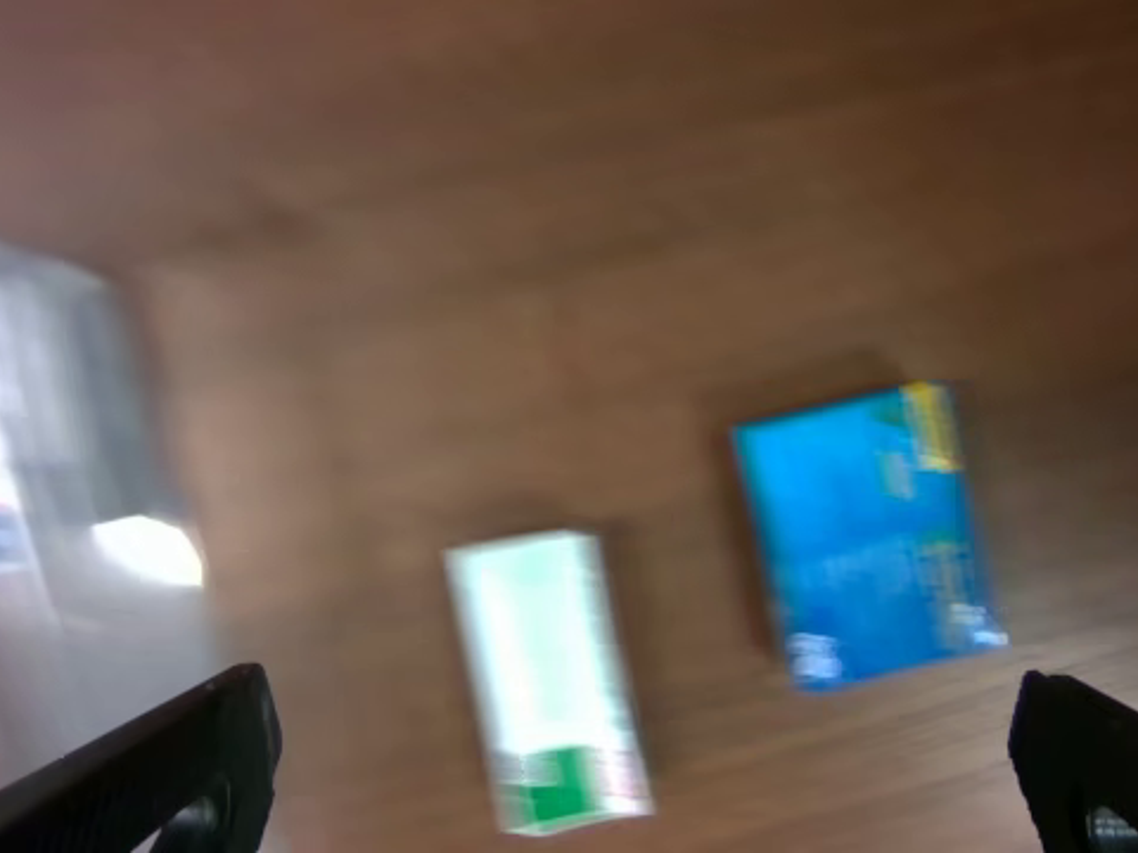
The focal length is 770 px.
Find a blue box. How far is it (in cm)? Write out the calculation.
Pixel: (852, 475)
Opposite edges: (838, 403), (900, 666)
Apparent span = √((900 − 838)² + (666 − 403)²) = 270 px
Actual span ≈ 10.7 cm
Distance = focal length × actual span / apparent span = 770 × 10.7 / 270 = 30.5 cm
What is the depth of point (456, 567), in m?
0.33
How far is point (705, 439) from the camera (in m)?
0.33
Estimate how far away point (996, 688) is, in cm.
34.1
